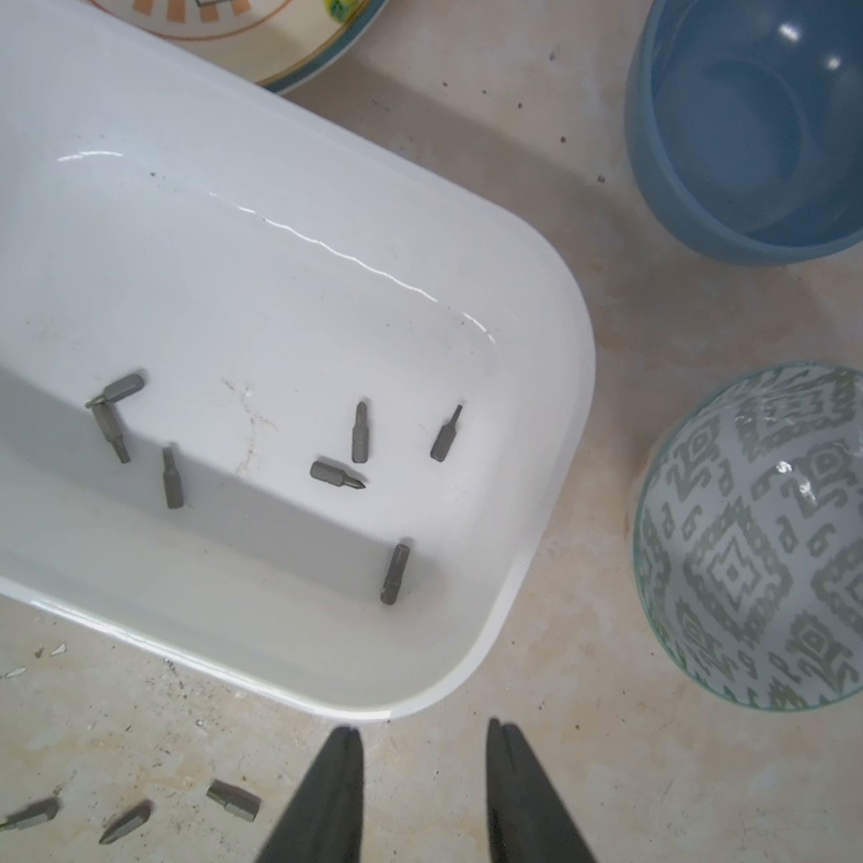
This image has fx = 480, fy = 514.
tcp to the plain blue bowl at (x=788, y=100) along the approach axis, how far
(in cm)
About 19.2 cm.
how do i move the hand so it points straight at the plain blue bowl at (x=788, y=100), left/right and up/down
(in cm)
Right 15.1 cm; up 12.2 cm.
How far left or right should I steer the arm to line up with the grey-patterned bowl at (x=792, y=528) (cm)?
Right 15.6 cm.
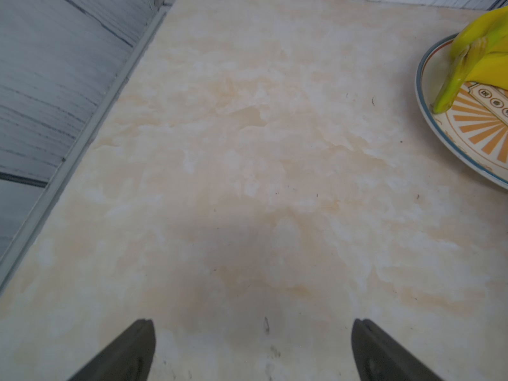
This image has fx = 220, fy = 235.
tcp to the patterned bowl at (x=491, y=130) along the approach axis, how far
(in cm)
About 15.0 cm.
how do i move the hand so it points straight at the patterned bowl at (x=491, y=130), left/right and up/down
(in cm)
Right 23.9 cm; up 5.0 cm.
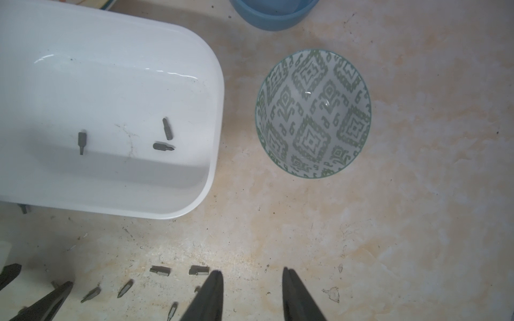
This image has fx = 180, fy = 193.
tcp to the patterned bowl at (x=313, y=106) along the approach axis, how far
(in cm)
About 17.1 cm.
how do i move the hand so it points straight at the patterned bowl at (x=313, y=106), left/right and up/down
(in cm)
Right 6.7 cm; up 5.2 cm.
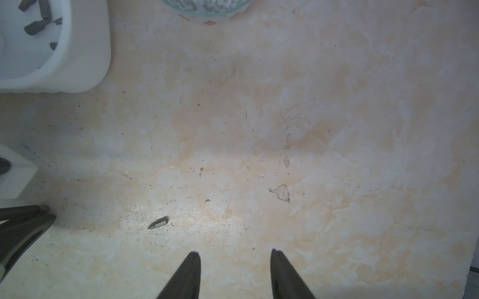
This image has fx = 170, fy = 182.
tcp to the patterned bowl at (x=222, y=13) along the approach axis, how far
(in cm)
About 9.9 cm.
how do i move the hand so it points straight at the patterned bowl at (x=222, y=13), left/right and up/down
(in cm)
Left 1.7 cm; up 12.2 cm.
